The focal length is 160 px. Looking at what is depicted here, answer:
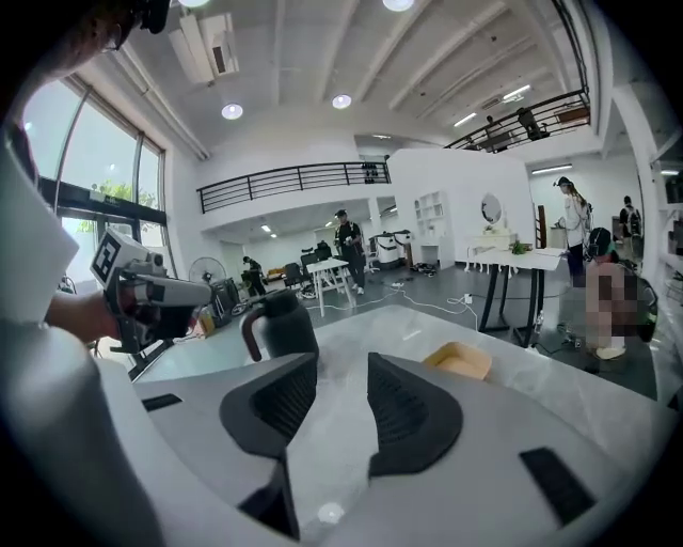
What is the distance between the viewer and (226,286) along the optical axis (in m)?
3.353

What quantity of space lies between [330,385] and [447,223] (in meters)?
4.250

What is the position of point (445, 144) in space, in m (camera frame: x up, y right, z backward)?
(6.152, 4.769, -5.563)

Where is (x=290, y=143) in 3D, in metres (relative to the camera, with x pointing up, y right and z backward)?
(4.103, -1.646, -4.046)

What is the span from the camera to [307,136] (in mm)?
4150

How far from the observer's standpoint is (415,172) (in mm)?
3826

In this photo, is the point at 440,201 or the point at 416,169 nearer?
the point at 440,201

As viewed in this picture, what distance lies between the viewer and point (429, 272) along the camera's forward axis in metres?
3.321

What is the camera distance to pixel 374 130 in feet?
15.399

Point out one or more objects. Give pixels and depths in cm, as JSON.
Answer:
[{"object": "container", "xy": [461, 361], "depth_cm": 29.0}]

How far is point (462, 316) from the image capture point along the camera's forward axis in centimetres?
157.7

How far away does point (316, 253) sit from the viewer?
412.5 cm

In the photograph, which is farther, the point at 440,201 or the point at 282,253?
the point at 282,253

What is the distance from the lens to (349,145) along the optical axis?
181.50 inches

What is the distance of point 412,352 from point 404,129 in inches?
312.43

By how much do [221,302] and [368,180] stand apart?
5917mm

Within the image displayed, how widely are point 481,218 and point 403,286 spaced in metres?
2.232

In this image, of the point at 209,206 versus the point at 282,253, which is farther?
the point at 282,253
